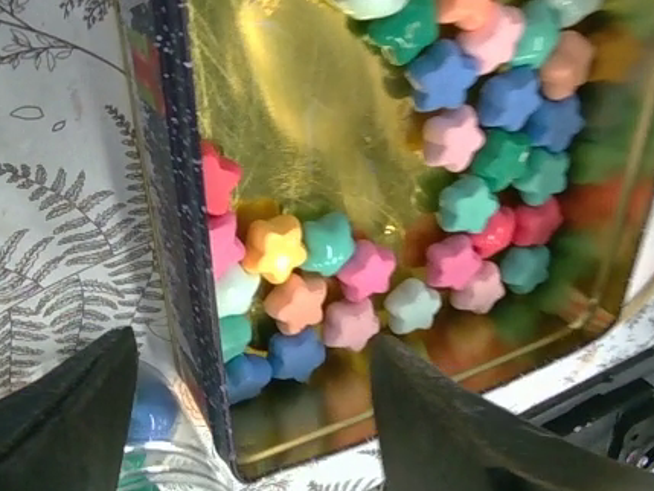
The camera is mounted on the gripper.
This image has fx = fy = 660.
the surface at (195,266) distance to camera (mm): 170
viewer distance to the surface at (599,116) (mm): 263
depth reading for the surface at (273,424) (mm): 232
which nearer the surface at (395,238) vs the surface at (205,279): surface at (205,279)
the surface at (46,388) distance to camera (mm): 100
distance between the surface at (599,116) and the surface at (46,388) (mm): 231
